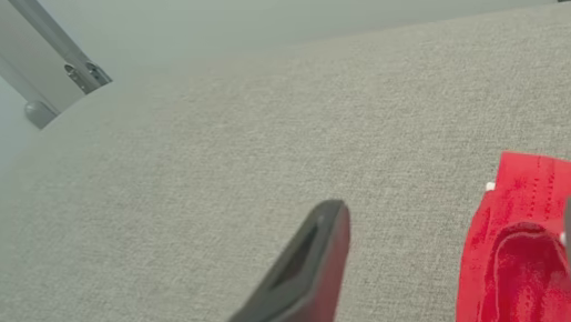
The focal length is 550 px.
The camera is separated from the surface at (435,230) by 25.9 centimetres.
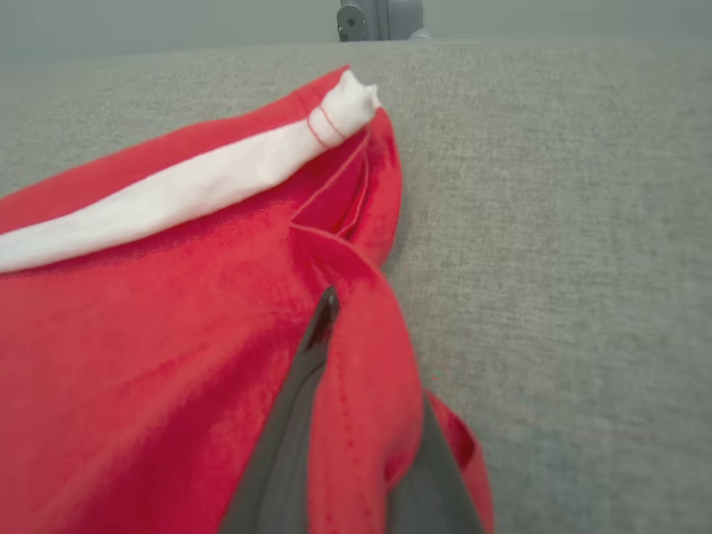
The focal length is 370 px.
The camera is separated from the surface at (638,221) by 10.5 centimetres.
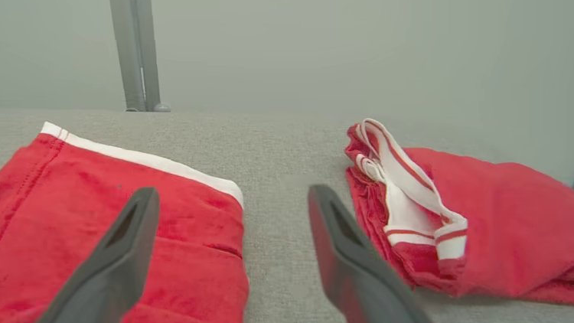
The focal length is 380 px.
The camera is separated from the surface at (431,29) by 74.7 centimetres.
